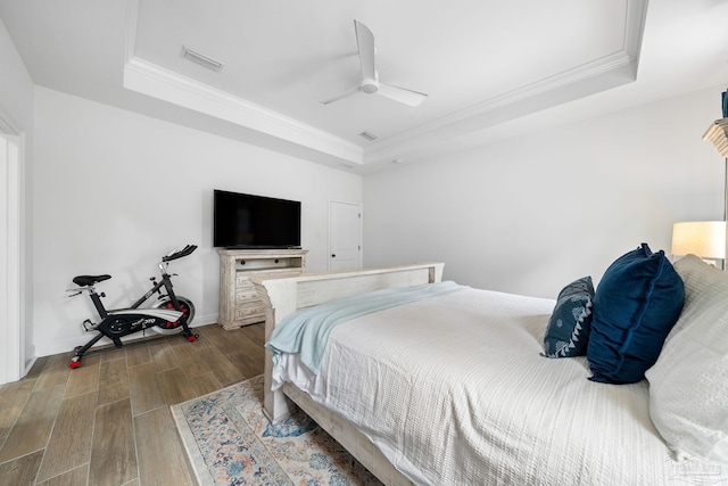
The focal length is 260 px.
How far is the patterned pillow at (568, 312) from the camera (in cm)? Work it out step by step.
Edges: (577, 279), (563, 357)
Real size ≈ 33.1 cm
Size in pixels = √((577 - 563)² + (357 - 279)²) = 79 px
Depth = focal length × real size / size in pixels = 260 × 33.1 / 79 = 108.9 cm
